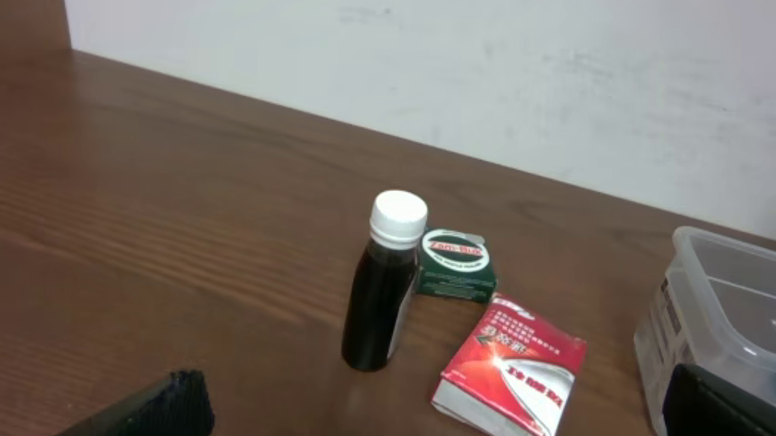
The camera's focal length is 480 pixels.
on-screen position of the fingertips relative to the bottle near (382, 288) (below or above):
below
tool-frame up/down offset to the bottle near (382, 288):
down: 7.9 centimetres
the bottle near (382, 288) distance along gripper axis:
15.2 centimetres
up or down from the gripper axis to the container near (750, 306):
down
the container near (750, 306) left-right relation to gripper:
right
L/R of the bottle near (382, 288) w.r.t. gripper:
left
